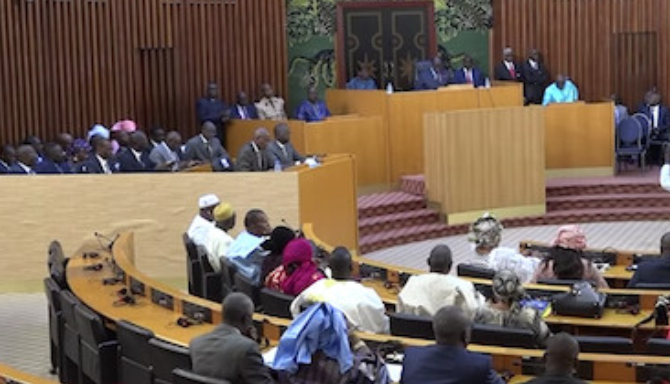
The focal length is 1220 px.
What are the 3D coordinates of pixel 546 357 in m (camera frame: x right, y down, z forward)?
(0.87, 0.68, 4.97)

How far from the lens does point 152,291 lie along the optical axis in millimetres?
8064

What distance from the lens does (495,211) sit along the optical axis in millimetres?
14224

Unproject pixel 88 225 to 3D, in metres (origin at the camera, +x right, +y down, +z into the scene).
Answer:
(-2.32, 0.32, 11.73)

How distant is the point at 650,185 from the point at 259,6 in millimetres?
5975

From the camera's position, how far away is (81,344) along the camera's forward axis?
7.69 metres

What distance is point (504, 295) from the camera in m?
6.47

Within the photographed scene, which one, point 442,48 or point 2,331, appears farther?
point 442,48

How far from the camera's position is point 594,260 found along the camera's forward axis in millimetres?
8837

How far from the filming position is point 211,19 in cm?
1655

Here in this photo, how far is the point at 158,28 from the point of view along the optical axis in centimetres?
1583

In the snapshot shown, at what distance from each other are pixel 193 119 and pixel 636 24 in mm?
6666

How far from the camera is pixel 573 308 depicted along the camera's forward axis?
7.00m

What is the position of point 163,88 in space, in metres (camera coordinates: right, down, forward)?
(-2.21, -1.34, 16.02)

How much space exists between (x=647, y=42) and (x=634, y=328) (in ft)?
38.1

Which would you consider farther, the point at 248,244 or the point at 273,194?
the point at 273,194

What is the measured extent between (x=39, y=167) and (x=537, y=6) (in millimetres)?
8584

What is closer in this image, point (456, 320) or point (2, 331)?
point (456, 320)

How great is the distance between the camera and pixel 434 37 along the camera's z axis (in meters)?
18.0

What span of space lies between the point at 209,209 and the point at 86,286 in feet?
4.17

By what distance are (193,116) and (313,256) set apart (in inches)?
317

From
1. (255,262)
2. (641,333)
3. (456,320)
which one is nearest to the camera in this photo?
(456,320)

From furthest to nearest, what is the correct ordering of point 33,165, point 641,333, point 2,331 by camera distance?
point 33,165 > point 2,331 > point 641,333
